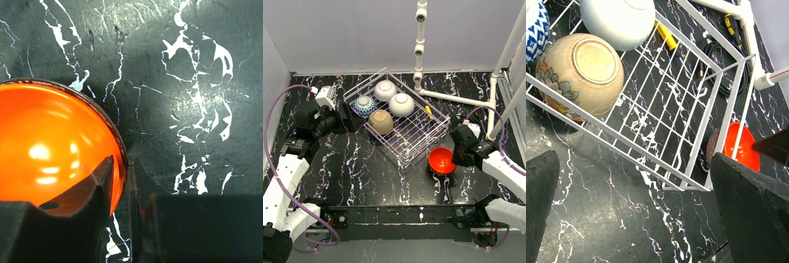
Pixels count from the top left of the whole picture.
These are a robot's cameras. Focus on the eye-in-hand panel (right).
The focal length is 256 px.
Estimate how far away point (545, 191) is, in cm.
12.7
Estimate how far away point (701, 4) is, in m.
0.610
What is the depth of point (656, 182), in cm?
43.3
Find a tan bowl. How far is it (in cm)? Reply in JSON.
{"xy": [581, 75], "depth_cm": 28.4}
